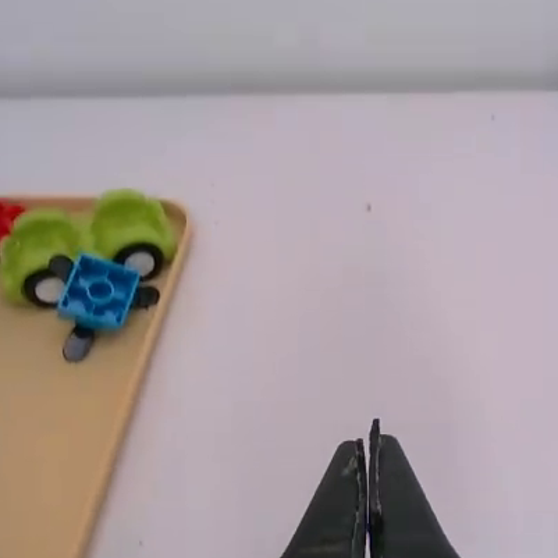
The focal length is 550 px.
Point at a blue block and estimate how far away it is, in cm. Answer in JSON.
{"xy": [99, 291], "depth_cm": 28.4}
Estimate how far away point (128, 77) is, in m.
0.522
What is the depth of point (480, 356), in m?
0.285
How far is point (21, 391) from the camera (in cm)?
26.5
